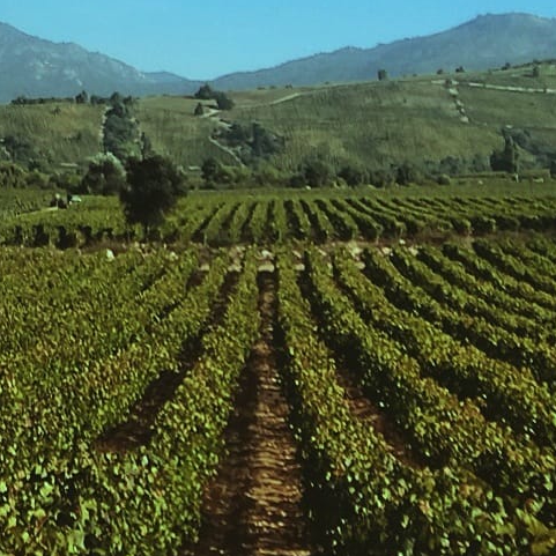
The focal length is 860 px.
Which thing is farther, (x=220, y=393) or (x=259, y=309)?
(x=259, y=309)

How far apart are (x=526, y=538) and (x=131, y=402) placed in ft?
51.9

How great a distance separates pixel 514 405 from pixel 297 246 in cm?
5639

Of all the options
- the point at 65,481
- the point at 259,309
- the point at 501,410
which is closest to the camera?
the point at 65,481

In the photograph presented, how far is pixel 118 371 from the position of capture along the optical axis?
2453 cm

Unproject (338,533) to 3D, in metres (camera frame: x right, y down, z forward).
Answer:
(0.86, 3.69, 12.82)

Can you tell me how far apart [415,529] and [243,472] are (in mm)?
10072

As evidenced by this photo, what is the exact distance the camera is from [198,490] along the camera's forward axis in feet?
51.5

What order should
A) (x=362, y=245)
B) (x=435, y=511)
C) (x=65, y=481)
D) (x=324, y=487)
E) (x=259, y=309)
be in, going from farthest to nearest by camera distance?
(x=362, y=245) → (x=259, y=309) → (x=324, y=487) → (x=65, y=481) → (x=435, y=511)

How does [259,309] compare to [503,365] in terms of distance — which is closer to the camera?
[503,365]

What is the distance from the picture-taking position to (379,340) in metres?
30.6

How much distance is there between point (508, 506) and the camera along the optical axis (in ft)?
40.0

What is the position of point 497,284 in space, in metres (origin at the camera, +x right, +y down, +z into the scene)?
(12.46, 0.34, 49.56)

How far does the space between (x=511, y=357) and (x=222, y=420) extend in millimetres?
12591

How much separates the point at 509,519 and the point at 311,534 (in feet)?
18.5

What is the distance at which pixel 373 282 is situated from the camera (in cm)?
5325

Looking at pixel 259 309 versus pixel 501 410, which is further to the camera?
pixel 259 309

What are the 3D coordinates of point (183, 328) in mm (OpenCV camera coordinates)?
(-3745, 1980, 33747)

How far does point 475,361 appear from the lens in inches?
1039

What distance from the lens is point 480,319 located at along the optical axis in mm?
37437

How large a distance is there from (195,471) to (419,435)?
5681 mm

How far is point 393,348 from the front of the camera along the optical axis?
2895 cm

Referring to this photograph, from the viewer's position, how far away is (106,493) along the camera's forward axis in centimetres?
1194
